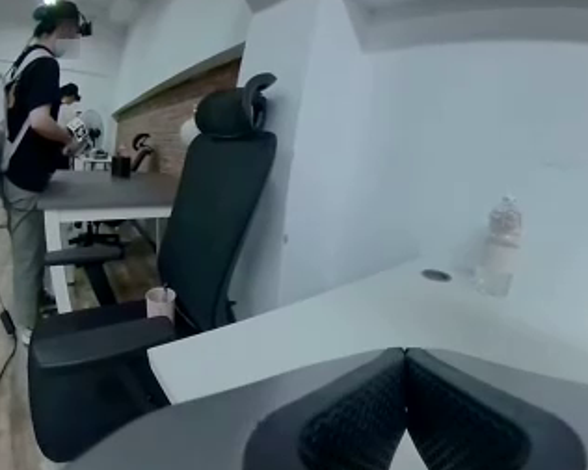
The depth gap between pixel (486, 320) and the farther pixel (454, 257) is 221 mm.
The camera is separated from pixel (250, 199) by 597 mm.
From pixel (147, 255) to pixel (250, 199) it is 2655 mm.
